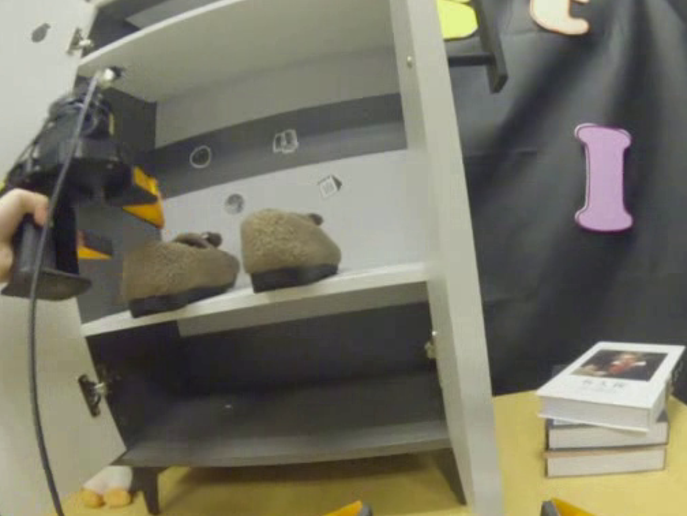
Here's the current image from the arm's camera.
Give me the depth of the surface at column 424, row 486. Round it.
51 centimeters.

The surface at column 250, row 313 closer than 30 centimeters to the lens?
Nope.

Could you tell me how far apart the surface at column 269, row 481 and the surface at column 349, row 47 really are? Round it.
83 centimeters.

Give me the depth of the surface at column 349, row 47. Round it.
70 centimeters.

If you stretched a string from the surface at column 250, row 313 straight to the surface at column 529, row 498, how long would it be? Round it.
57 centimeters.

Looking at this photo, what's the depth of the surface at column 269, row 481? Round it.
60 centimeters.

